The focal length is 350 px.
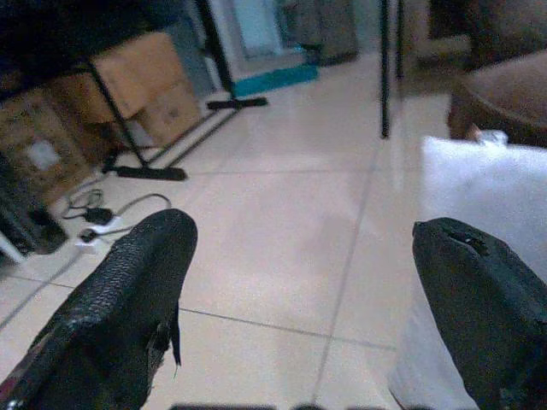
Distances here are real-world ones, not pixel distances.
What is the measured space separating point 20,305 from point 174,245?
1084mm

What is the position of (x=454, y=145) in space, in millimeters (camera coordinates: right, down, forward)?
(216, -72, 429)

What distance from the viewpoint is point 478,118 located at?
0.494m

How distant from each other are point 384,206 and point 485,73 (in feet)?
1.386

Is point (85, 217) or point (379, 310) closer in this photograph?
point (379, 310)

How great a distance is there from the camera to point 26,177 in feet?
4.130

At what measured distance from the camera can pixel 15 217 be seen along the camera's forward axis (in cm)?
100.2

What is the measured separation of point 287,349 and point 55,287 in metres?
0.683

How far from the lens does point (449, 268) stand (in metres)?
0.082

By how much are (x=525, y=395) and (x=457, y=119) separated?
0.581 m

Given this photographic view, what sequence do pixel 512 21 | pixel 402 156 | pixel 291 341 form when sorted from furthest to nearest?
pixel 402 156 → pixel 291 341 → pixel 512 21

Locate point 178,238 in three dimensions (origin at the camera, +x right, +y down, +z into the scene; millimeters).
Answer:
(-24, 8, 84)

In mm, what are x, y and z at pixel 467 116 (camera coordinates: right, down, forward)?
(284, -132, 525)

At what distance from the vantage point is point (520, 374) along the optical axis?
0.205 ft

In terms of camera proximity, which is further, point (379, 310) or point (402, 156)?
point (402, 156)

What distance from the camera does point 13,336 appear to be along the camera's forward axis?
2.699 feet

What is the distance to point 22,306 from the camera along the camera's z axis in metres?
0.904

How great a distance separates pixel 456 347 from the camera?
8.1 cm

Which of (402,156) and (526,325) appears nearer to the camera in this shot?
(526,325)

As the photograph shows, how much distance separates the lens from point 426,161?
0.451 meters

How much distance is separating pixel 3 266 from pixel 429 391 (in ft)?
4.020

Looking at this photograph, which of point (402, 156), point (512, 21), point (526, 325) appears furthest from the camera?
point (402, 156)

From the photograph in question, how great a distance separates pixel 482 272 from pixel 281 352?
631 mm
